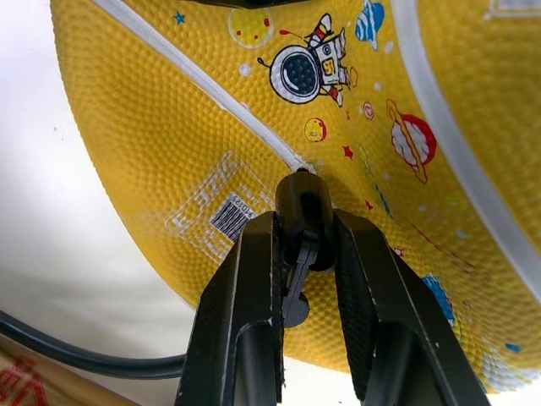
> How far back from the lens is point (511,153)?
56 millimetres
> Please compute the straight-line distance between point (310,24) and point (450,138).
50 millimetres
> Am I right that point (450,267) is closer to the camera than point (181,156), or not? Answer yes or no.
yes
